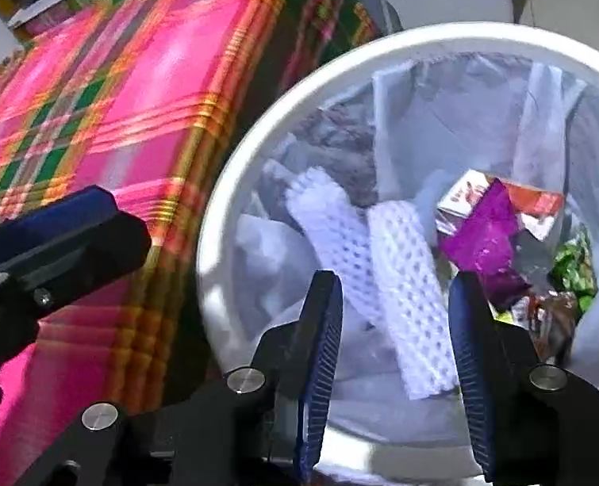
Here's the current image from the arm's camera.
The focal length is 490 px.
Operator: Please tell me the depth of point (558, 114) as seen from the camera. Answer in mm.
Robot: Close to 247 mm.
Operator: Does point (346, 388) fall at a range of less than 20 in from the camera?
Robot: Yes
